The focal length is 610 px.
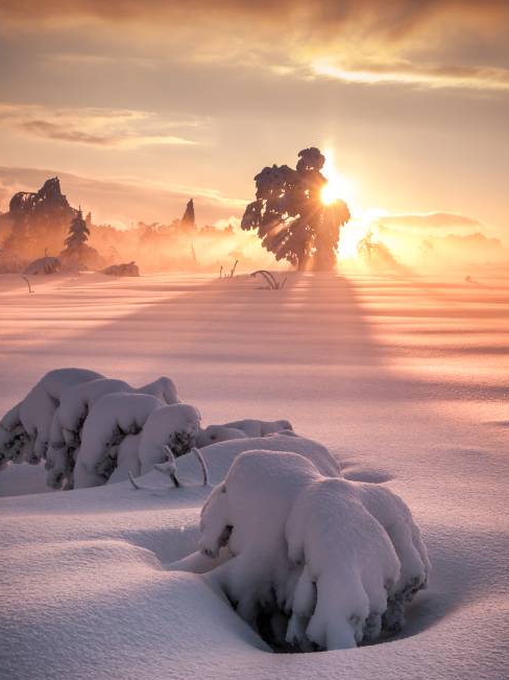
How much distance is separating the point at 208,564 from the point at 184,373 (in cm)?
494

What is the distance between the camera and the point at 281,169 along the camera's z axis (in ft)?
117

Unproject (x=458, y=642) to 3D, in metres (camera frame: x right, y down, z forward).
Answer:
(0.56, 0.82, 1.65)

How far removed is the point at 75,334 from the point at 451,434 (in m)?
7.46

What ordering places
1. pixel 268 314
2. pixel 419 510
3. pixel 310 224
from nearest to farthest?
pixel 419 510 → pixel 268 314 → pixel 310 224

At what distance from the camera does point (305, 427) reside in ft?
15.5

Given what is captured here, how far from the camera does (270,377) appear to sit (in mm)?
6843

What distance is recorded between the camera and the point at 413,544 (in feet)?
6.73

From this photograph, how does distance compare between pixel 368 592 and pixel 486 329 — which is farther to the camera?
pixel 486 329

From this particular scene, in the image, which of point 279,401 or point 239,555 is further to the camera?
point 279,401

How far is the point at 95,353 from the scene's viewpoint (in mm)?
8482

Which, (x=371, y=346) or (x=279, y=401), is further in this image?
(x=371, y=346)

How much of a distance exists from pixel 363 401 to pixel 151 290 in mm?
18757

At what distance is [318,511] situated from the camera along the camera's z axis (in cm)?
184

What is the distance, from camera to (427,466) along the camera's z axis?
12.1ft

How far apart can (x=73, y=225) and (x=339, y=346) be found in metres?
43.3

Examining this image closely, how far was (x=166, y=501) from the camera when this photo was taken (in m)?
2.91

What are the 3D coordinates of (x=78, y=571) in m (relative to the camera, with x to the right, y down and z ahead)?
(-0.57, 0.75, 1.96)

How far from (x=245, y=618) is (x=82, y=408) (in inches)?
84.1

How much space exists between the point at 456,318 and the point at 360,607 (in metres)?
12.3

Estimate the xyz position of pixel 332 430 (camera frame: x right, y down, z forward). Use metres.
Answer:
(0.59, 0.69, 4.62)

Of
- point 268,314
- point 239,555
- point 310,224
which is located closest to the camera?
point 239,555

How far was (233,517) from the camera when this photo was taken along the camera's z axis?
2.06m
